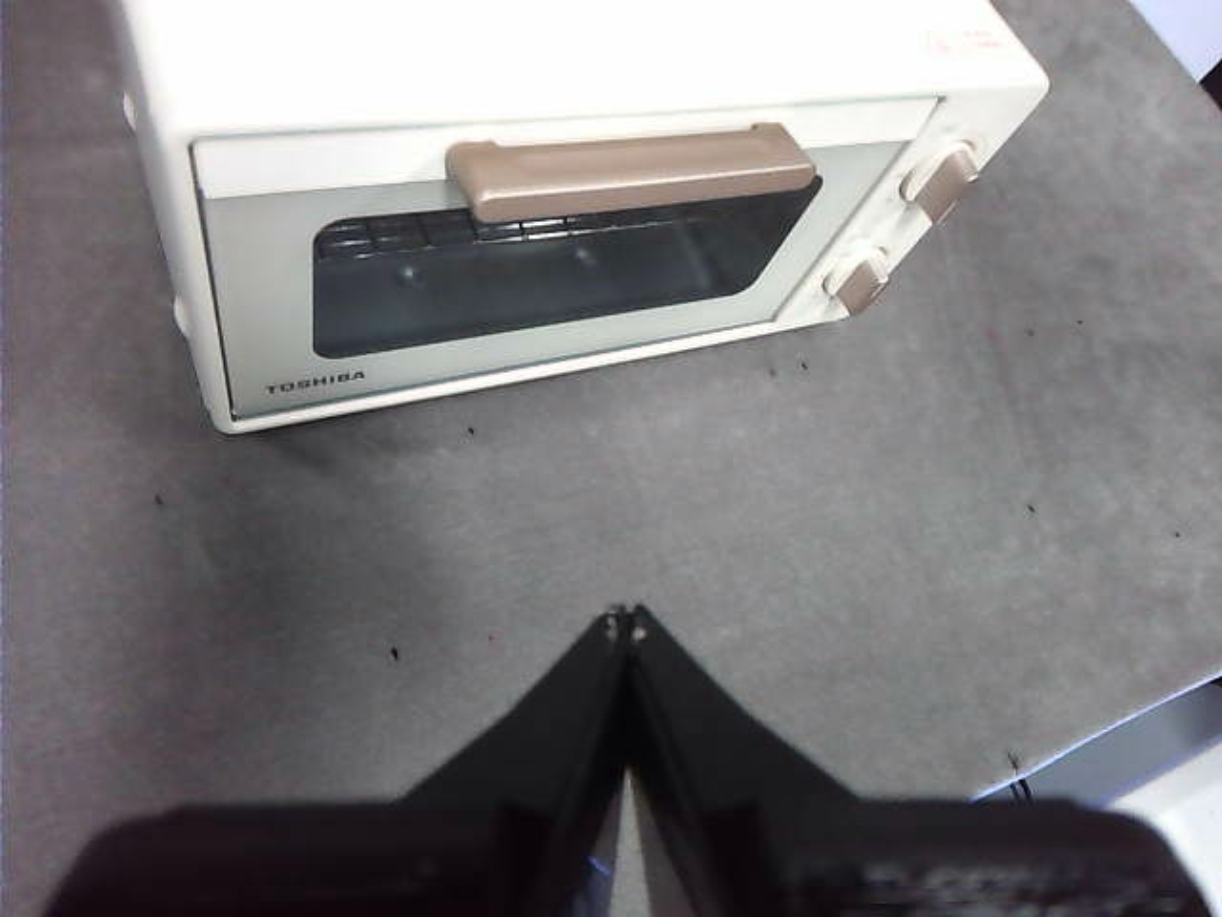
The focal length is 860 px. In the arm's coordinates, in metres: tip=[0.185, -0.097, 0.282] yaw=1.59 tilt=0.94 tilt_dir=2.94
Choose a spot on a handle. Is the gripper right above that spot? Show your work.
Handle: pixel (545, 180)
Where the gripper would land: (434, 880)
Offset right in the image ≈ -0.006 m (as if seen from straight overhead; perspective puts the point's pixel right of the landing spot)
Offset up in the image ≈ 0.176 m
Image right, in the arm's axes = (cos(yaw), sin(yaw)) = (cos(1.59), sin(1.59)) = (-0.019, 1.000)
Image up, in the arm's axes = (-sin(yaw), cos(yaw)) = (-1.000, -0.019)
Move = offset right * image right + offset up * image up = -0.006 * (-0.019, 1.000) + 0.176 * (-1.000, -0.019) = (-0.176, -0.009) m
Goal = tip + move = (0.185, -0.097) + (-0.176, -0.009) = (0.009, -0.106) m
Distance to move = sqrt((-0.176)^2 + (-0.009)^2) = 0.176 m
Lined up (within 0.02 m)? 0.176 >= 0.02, so no
